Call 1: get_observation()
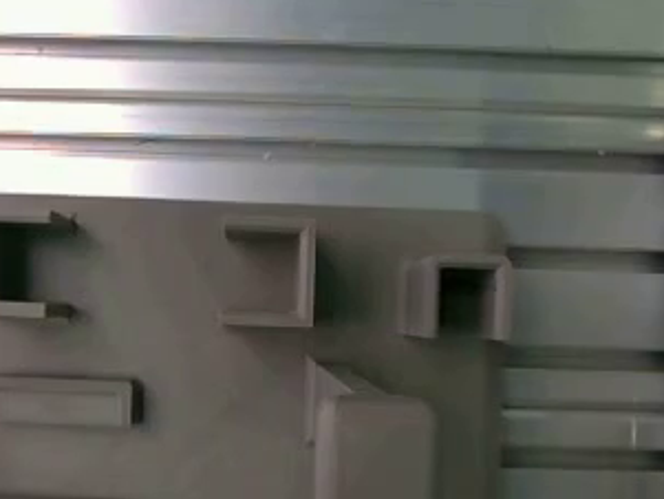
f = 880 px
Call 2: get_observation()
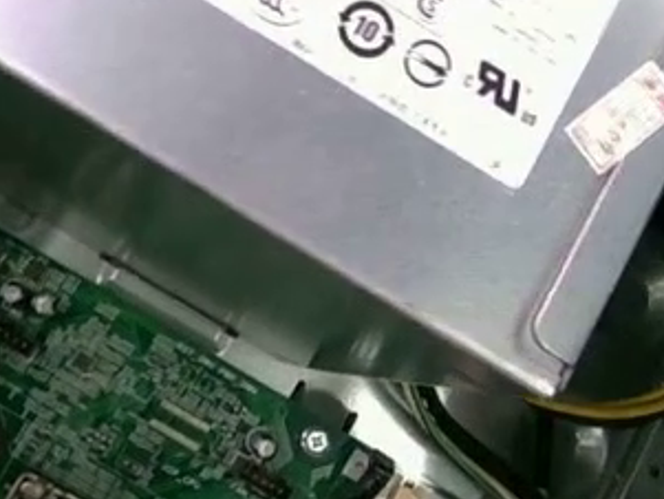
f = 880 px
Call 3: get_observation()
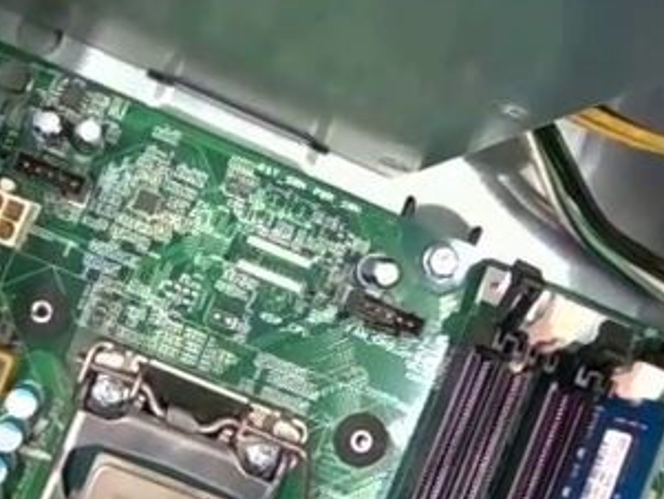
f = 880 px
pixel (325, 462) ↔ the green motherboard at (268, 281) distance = 4 centimeters.
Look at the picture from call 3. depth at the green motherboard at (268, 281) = 19 centimeters.
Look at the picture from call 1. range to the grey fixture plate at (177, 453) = 33 centimeters.
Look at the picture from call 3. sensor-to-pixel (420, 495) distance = 19 centimeters.
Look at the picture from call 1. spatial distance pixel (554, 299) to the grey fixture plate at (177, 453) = 16 centimeters.
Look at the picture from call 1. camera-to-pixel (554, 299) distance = 36 centimeters.
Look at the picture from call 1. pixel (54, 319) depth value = 33 centimeters.
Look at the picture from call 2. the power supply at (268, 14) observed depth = 10 centimeters.
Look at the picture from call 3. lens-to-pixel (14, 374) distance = 18 centimeters.
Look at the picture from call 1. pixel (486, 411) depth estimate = 35 centimeters.
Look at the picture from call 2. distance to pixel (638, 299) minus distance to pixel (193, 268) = 12 centimeters.
